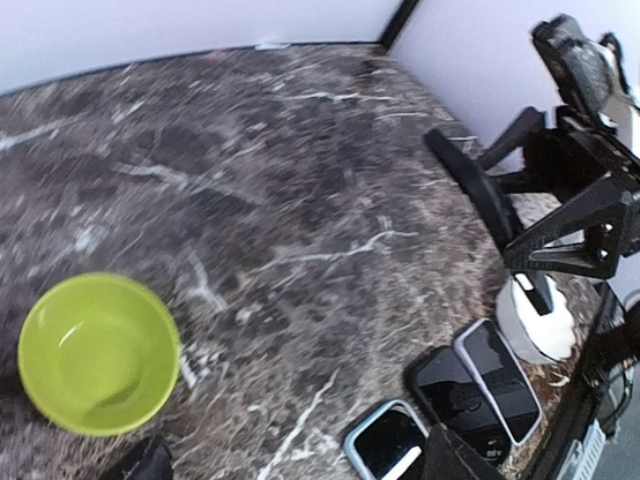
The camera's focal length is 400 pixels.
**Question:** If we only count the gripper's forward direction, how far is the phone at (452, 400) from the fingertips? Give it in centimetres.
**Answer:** 20.2

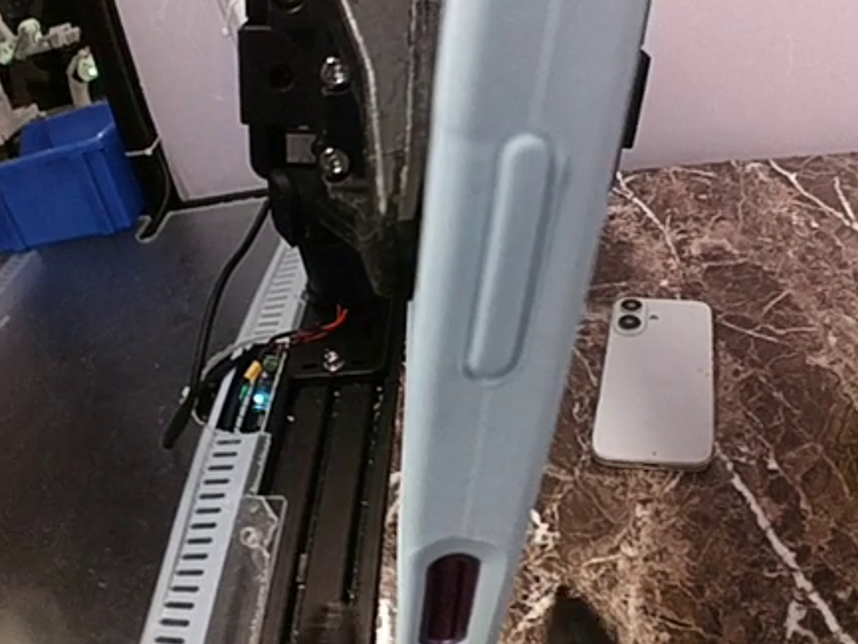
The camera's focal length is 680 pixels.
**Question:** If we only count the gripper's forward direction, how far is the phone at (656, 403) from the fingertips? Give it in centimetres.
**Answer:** 25.8

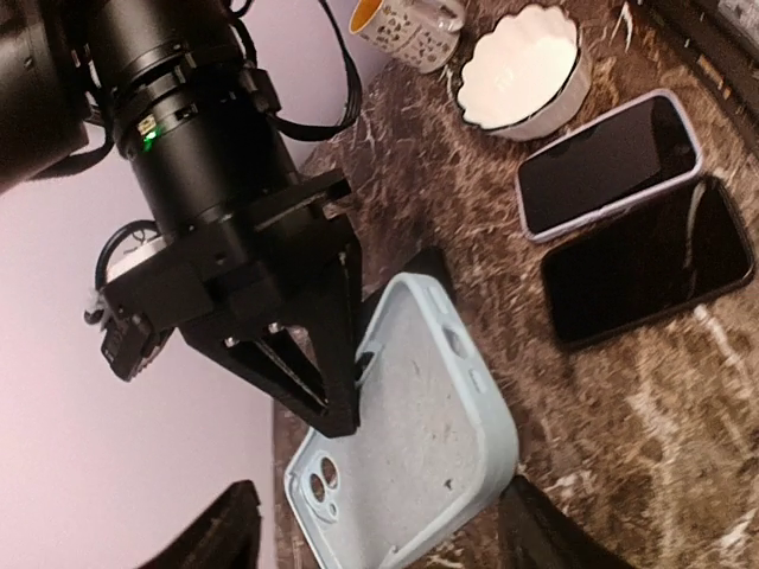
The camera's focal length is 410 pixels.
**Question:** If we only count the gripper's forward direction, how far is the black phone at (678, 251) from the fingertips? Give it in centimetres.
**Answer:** 13.0

